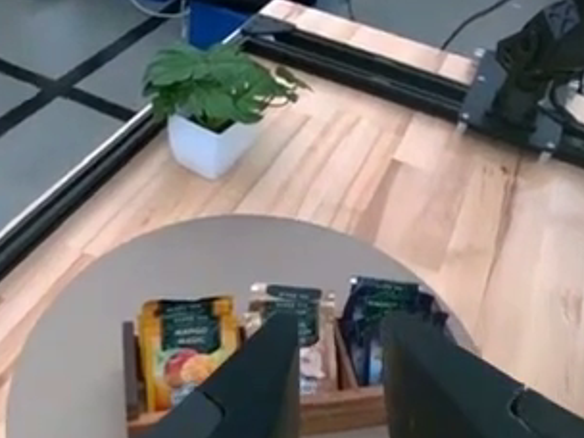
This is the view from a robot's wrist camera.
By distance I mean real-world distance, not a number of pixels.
From point 37,108, how far is point 175,102? A rough figure will do. Say it as you would aloud.
Answer:
One thousand seven hundred millimetres.
Could you estimate how far point 2,175 is from the camera? A rough figure will do. Say it as you would aloud.
Answer:
One thousand eight hundred forty-six millimetres.
Determine whether point 460,412 or point 37,108 is closer to the camera.
Answer:
Point 460,412.
Could you estimate how far point 98,256 is from the camera? A rough figure will do. Say it as you would aloud.
Answer:
Five hundred fifty-nine millimetres.
Which has the larger depth value, point 175,102 or point 525,208?
Answer:
Point 525,208.
